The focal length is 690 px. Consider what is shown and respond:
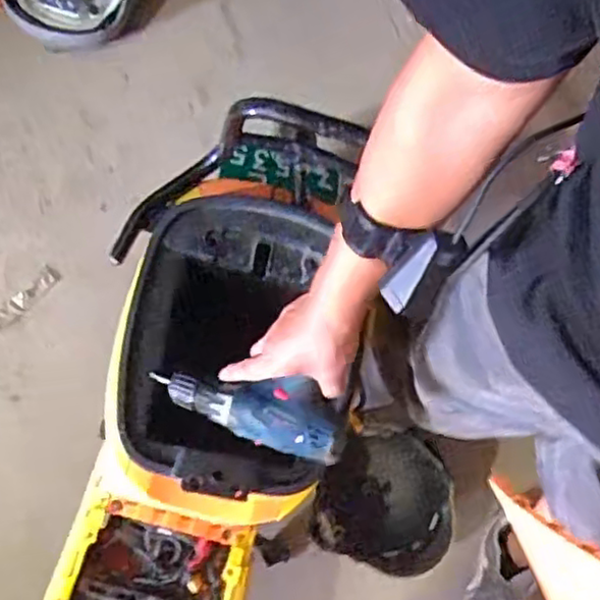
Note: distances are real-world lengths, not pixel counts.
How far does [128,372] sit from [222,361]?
0.102 meters

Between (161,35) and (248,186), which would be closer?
(248,186)

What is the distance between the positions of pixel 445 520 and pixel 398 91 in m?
0.937

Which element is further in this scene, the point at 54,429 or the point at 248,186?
the point at 54,429

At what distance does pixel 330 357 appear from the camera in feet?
2.003

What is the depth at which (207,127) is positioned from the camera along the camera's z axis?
1561mm

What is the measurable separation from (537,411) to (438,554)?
2.174 feet

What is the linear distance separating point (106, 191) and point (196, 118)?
0.259m

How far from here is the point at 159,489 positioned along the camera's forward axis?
731 millimetres

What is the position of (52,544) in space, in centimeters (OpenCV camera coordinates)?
(-50.2, 49.4, 140.4)

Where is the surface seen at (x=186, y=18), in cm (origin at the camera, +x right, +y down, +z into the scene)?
(-25.1, -62.4, 149.7)

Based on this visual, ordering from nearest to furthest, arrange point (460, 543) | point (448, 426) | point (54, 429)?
point (448, 426), point (460, 543), point (54, 429)

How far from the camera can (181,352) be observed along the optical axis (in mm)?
750

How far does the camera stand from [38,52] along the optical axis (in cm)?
144.1

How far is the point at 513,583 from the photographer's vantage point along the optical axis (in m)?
1.204

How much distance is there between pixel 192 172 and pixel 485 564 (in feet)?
2.843

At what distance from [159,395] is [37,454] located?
0.785m

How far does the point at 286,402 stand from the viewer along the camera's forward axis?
2.205ft

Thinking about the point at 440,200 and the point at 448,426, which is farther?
the point at 448,426

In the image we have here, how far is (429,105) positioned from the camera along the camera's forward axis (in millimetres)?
444

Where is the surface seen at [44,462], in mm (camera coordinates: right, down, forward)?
(-519, 331, 1399)

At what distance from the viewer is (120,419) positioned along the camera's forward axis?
72.8cm

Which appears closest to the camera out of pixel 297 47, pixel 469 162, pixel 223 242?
pixel 469 162
